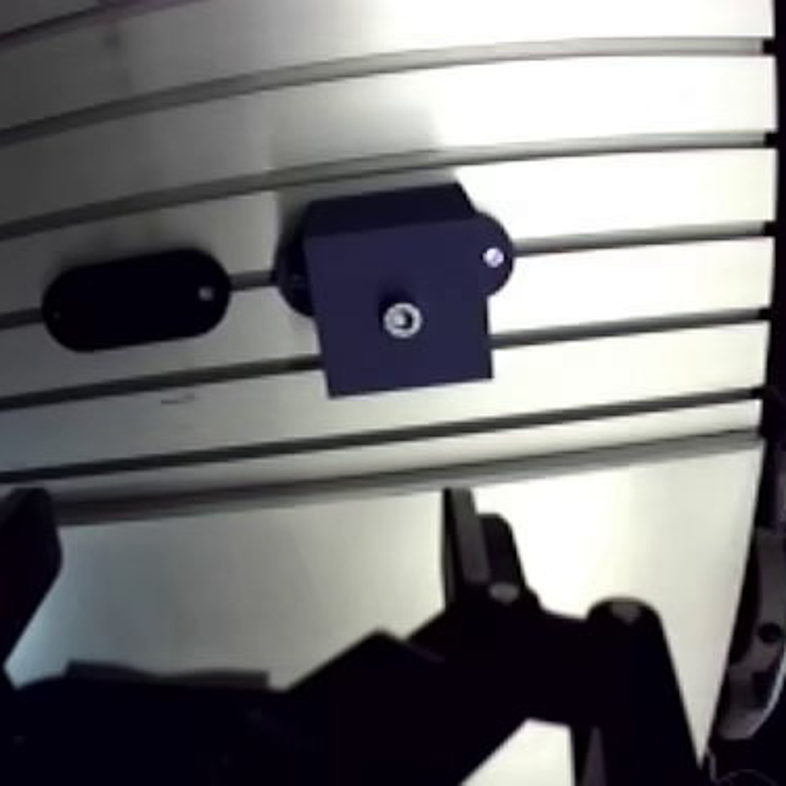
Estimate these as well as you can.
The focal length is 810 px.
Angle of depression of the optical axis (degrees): 63 deg
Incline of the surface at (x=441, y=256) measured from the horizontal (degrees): 1 deg
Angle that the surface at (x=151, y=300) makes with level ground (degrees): 22 deg
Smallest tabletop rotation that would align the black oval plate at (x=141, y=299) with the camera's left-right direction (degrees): 5 deg
